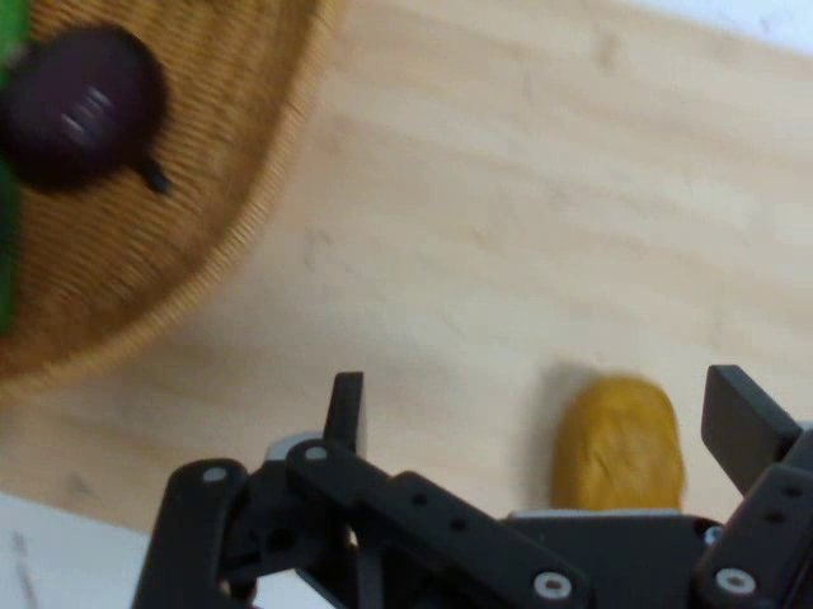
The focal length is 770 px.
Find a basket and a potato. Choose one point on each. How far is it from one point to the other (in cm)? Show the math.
Basket: pixel (189, 241), depth ~ 39.2 cm
Potato: pixel (619, 445), depth ~ 35.1 cm
Offset across the image ~ 22.8 cm
Depth offset = 39.2 - 35.1 = 4.1 cm
Total distance = sqrt(offset across the image**2 + depth offset**2) = sqrt(22.8**2 + 4.1**2) = 23.2 cm
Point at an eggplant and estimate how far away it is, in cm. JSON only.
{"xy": [81, 109], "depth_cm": 33.4}
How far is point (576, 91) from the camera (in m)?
0.430
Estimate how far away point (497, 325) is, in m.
0.394
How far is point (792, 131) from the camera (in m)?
0.432
